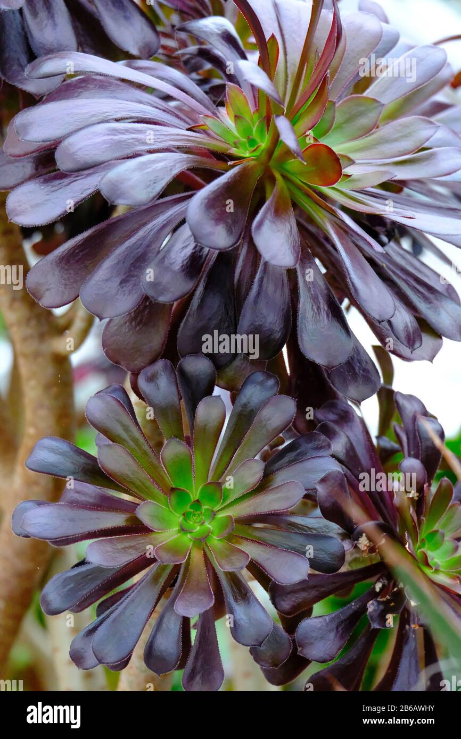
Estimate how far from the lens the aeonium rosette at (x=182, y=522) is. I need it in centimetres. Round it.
about 47 cm
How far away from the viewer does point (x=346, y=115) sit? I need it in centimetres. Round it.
about 47 cm
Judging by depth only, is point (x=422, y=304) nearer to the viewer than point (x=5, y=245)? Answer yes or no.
yes
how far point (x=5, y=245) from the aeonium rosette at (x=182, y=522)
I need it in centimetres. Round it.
about 23 cm
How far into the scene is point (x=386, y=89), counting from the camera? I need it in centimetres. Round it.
about 52 cm
